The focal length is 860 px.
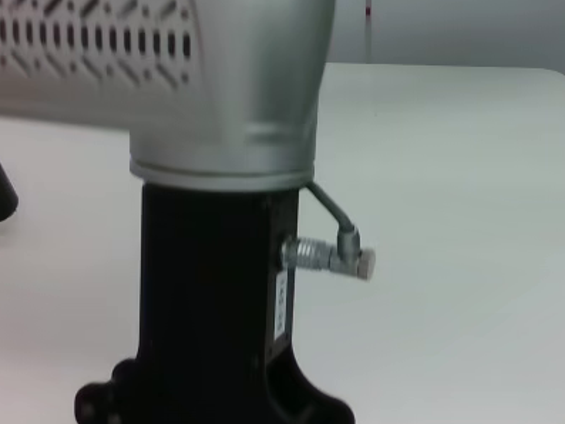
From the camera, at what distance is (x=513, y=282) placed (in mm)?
511

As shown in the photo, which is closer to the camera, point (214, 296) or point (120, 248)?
point (214, 296)

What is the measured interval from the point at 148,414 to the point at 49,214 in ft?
1.290

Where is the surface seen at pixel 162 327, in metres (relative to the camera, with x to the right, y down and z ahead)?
(-0.030, 0.029, 0.218)

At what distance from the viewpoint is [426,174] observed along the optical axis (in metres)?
0.632

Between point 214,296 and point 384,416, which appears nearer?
point 214,296

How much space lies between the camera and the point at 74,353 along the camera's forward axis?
0.469 m

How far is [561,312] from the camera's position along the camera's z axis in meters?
0.485

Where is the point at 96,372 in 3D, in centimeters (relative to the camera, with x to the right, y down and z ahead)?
(-9.5, 8.2, 45.6)

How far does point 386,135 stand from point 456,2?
241 millimetres

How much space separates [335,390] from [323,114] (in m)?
0.343

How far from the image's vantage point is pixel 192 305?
21.4 cm

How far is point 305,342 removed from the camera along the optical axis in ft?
1.542

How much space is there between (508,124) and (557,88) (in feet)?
0.315

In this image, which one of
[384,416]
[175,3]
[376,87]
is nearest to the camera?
[175,3]

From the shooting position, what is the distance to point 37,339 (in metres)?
0.481

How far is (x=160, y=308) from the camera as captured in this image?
217mm

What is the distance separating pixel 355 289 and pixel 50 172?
0.870ft

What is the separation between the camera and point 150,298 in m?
0.218

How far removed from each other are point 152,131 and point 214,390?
0.220 ft

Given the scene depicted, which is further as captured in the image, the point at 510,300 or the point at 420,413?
the point at 510,300

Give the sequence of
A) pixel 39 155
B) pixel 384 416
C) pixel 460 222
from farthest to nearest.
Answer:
pixel 39 155 → pixel 460 222 → pixel 384 416

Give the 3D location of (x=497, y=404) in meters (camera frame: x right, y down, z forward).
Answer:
(0.105, 0.094, 0.424)
